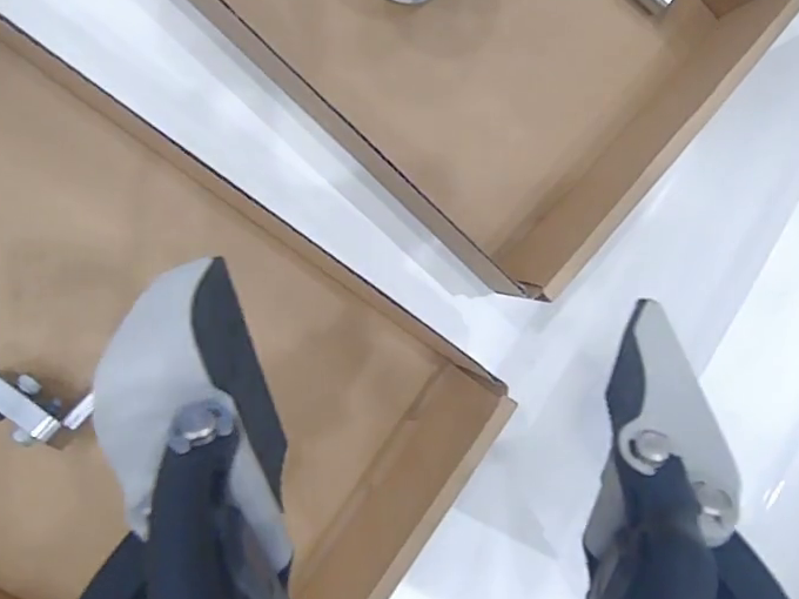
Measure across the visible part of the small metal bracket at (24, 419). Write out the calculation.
Actual span: about 2.7 cm
Endpoints: (18, 443), (36, 379)
Span in pixels = sqrt((36 - 18)^2 + (443 - 379)^2) = 66 px
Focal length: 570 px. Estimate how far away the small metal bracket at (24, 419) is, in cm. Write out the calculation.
Depth = focal length * actual span / span in pixels = 570 * 2.7 / 66 = 23.3 cm
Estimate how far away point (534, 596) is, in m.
0.31
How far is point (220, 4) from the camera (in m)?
0.21
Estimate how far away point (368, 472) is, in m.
0.28
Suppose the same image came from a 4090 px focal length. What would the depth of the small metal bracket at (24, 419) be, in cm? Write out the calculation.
Depth = focal length * actual span / span in pixels = 4090 * 2.7 / 66 = 167.3 cm
